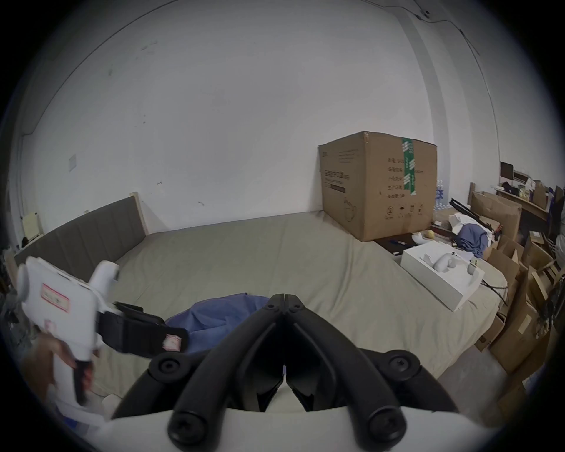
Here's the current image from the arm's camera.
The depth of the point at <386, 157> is 23.3 inches.
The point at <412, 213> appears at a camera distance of 27.2 inches.
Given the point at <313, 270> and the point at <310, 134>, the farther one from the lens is the point at <310, 134>.
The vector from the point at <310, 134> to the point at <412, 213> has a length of 33.1 inches.
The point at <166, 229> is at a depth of 46.3 inches.
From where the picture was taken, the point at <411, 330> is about 10.3 inches away.
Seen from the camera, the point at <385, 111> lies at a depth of 39.7 inches.
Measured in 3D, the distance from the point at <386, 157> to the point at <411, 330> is 25.6 inches.
